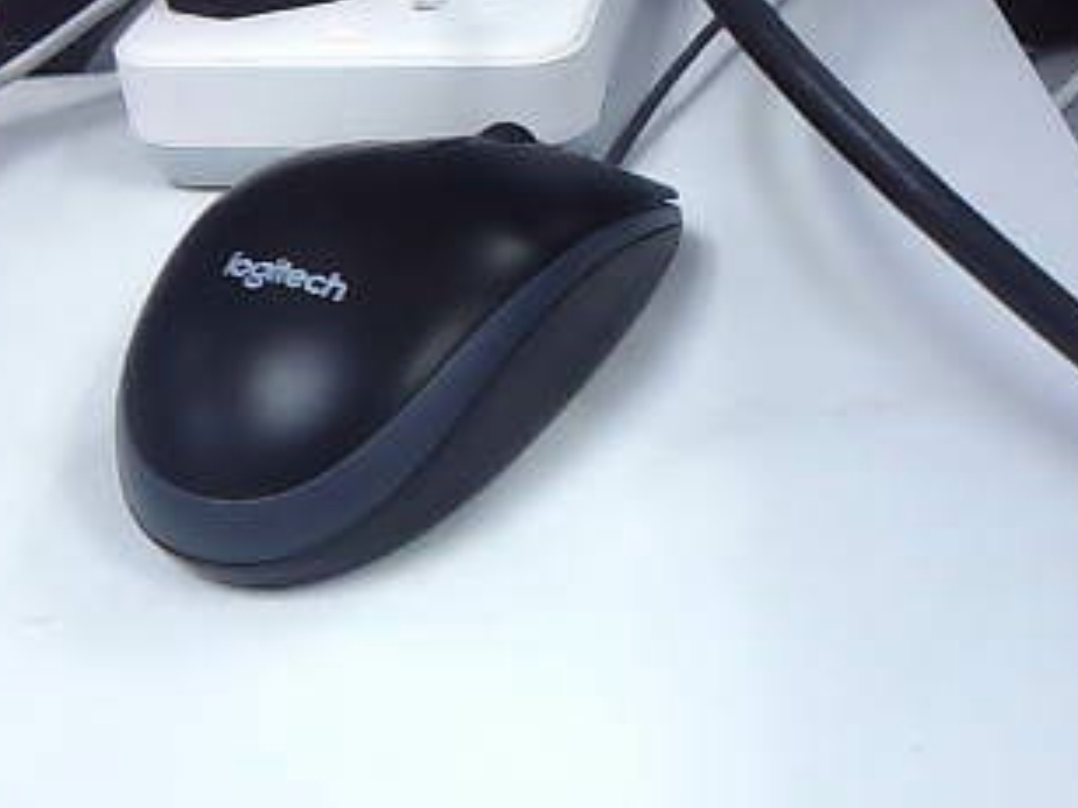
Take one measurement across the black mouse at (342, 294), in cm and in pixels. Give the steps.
Physical size: about 5.9 cm
Opposite edges: (236, 188), (508, 460)
Apparent size = sqrt((508 - 236)^2 + (460 - 188)^2) = 385 px
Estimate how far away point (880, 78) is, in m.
0.336
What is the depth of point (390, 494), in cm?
21.5
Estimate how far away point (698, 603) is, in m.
0.215
